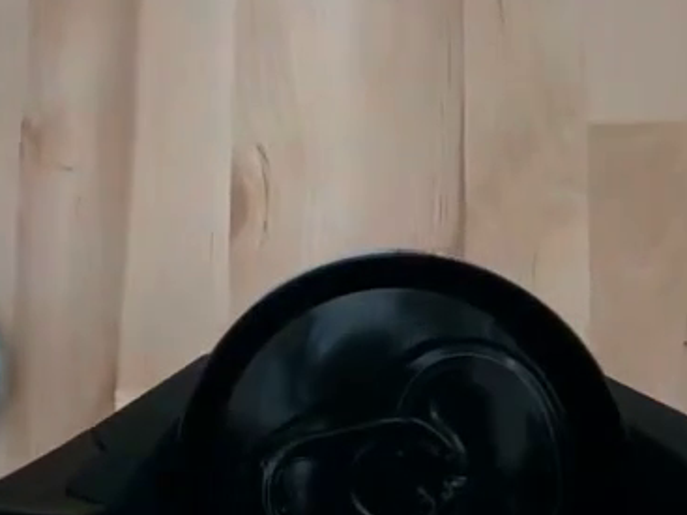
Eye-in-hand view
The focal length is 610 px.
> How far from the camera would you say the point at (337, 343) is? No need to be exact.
8 cm or so.
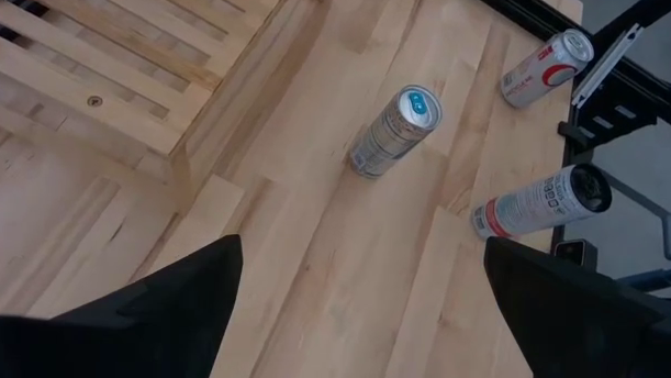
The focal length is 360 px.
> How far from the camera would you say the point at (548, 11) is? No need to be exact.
68 cm or so.
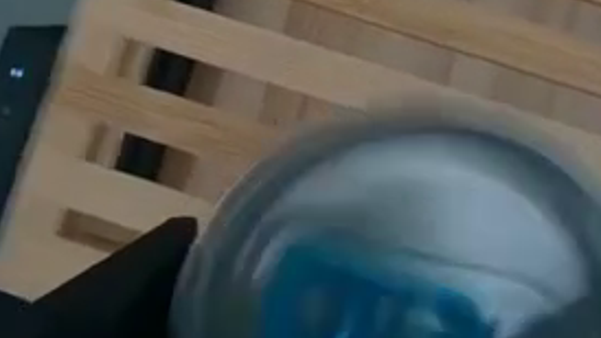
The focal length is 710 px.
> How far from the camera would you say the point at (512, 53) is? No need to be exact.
21 cm or so.
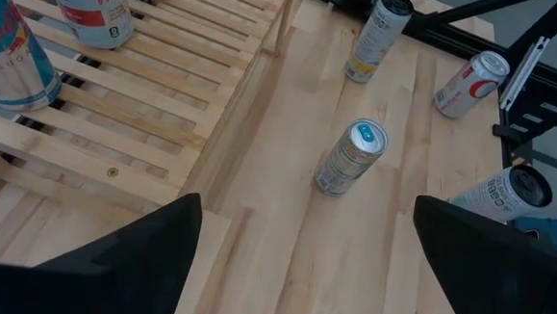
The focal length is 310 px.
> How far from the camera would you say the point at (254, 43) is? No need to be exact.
36 cm or so.
